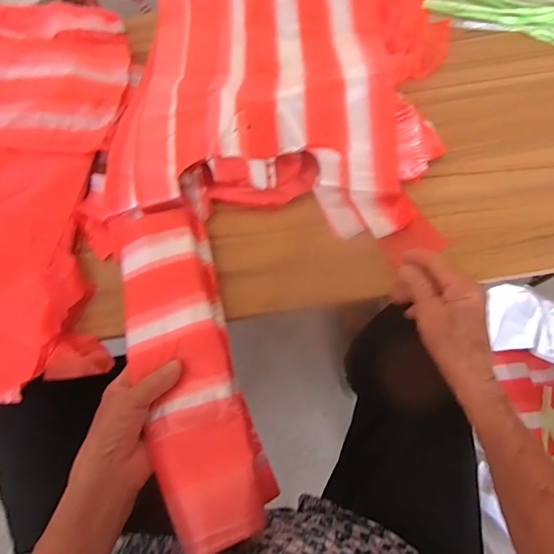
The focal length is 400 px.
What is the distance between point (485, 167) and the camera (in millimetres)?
460

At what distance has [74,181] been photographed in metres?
0.492

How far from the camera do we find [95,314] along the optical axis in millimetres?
475

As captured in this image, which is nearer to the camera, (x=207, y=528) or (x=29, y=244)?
(x=207, y=528)

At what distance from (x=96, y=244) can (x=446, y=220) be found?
40.7cm

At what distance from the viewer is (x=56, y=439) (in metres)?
0.495

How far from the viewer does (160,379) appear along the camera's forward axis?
39.6cm

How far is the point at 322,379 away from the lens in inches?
33.88

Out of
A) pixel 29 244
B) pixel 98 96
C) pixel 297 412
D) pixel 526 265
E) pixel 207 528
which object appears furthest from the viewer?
pixel 297 412

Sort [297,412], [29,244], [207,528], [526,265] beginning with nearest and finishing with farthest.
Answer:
1. [207,528]
2. [526,265]
3. [29,244]
4. [297,412]

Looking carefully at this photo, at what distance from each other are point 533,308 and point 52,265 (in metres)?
0.581

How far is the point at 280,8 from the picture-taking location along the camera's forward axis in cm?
51.2

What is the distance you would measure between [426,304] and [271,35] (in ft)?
1.339

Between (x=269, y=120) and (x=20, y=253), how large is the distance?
1.017 ft

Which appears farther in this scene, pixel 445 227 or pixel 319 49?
pixel 319 49

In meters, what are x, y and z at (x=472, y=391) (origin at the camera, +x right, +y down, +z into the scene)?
(0.158, 0.089, 0.330)

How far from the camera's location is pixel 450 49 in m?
0.498

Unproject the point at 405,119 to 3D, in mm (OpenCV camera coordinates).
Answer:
(149, -183, 435)

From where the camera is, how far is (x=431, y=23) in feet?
1.656

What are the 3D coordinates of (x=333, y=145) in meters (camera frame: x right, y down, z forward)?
(0.065, -0.151, 0.441)

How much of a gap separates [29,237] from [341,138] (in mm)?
368

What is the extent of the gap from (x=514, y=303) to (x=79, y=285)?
0.531 metres
